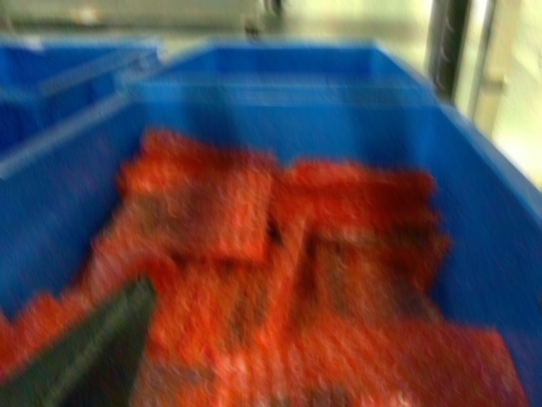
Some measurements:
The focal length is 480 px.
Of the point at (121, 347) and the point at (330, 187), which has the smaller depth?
The point at (121, 347)
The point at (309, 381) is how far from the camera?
0.247 m
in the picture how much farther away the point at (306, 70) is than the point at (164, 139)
0.450 m
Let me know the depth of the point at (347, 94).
0.521 m
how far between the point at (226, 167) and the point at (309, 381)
0.281 m
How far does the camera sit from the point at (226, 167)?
0.490 m
